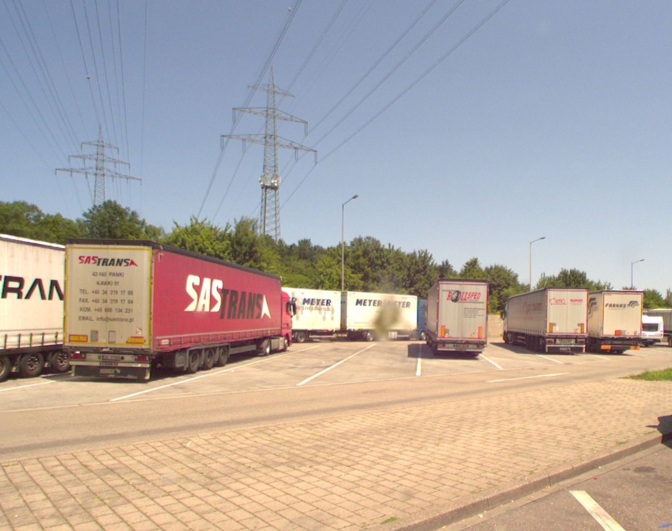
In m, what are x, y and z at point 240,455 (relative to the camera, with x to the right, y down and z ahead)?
(-1.05, 2.13, 6.08)

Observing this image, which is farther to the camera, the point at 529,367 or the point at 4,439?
the point at 529,367

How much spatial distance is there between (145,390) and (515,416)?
10.0 meters

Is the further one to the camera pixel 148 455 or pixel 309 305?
pixel 309 305

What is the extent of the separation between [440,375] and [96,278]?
11.2 meters

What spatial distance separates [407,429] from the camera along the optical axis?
7248 mm

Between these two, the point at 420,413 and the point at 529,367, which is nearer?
the point at 420,413

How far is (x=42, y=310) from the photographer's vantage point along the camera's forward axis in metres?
17.7

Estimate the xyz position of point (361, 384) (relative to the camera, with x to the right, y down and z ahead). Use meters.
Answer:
(0.84, 3.48, 15.57)

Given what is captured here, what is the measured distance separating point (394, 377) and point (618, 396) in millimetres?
8609

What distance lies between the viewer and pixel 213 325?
20.1m

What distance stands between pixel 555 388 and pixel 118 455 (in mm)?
9589

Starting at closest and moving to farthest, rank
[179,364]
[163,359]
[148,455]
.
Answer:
1. [148,455]
2. [179,364]
3. [163,359]

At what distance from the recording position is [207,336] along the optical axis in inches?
771

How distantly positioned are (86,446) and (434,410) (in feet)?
17.1

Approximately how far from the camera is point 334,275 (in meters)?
52.2

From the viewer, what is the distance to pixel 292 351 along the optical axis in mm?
30908

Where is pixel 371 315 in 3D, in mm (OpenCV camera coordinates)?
(3239, 4209, 44618)

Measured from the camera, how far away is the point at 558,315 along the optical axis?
98.7 ft

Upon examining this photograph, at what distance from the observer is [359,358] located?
25840 millimetres

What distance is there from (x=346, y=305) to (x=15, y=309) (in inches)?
1122

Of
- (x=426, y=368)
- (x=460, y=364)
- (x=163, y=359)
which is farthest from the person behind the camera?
(x=460, y=364)

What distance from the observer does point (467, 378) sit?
1665 cm
